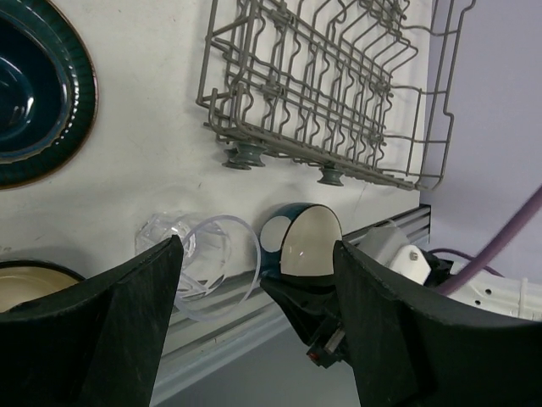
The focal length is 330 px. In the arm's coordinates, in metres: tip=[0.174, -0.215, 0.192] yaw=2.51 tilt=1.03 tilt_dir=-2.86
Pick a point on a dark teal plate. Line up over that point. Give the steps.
Dark teal plate: at (34, 94)
Spot straight below the gripper: (107, 203)
Offset right in the image ≈ -0.048 m
Offset up in the image ≈ 0.081 m
Image right, in the arm's axes = (cos(yaw), sin(yaw)) = (cos(2.51), sin(2.51)) = (-0.807, 0.590)
Image up, in the arm's axes = (-sin(yaw), cos(yaw)) = (-0.590, -0.807)
Move = offset right · image right + offset up · image up = -0.048 · (-0.807, 0.590) + 0.081 · (-0.590, -0.807) = (-0.009, -0.094) m
Goal = tip + move = (0.174, -0.215) + (-0.009, -0.094) = (0.165, -0.309) m
Length of the move = √((-0.009)² + (-0.094)²) = 0.094 m
Lined up before moving (within 0.02 m)? 0.094 ≥ 0.02, so no
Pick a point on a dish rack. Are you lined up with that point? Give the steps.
Dish rack: at (330, 85)
Spot straight below the gripper: (107, 203)
Offset right in the image ≈ 0.294 m
Offset up in the image ≈ 0.140 m
Image right, in the arm's axes = (cos(yaw), sin(yaw)) = (cos(2.51), sin(2.51)) = (-0.807, 0.590)
Image up, in the arm's axes = (-sin(yaw), cos(yaw)) = (-0.590, -0.807)
Move = offset right · image right + offset up · image up = 0.294 · (-0.807, 0.590) + 0.140 · (-0.590, -0.807) = (-0.320, 0.060) m
Goal = tip + move = (0.174, -0.215) + (-0.320, 0.060) = (-0.146, -0.155) m
Length of the move = √((-0.320)² + 0.060²) = 0.326 m
Lined up (within 0.02 m)? 0.326 ≥ 0.02, so no
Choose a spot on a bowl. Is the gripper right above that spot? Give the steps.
Bowl: at (305, 246)
Spot straight below the gripper: (107, 203)
Offset right in the image ≈ 0.223 m
Offset up in the image ≈ -0.070 m
Image right, in the arm's axes = (cos(yaw), sin(yaw)) = (cos(2.51), sin(2.51)) = (-0.807, 0.590)
Image up, in the arm's axes = (-sin(yaw), cos(yaw)) = (-0.590, -0.807)
Move = offset right · image right + offset up · image up = 0.223 · (-0.807, 0.590) + (-0.070) · (-0.590, -0.807) = (-0.139, 0.188) m
Goal = tip + move = (0.174, -0.215) + (-0.139, 0.188) = (0.035, -0.027) m
Length of the move = √((-0.139)² + 0.188²) = 0.234 m
Lined up (within 0.02 m)? 0.234 ≥ 0.02, so no
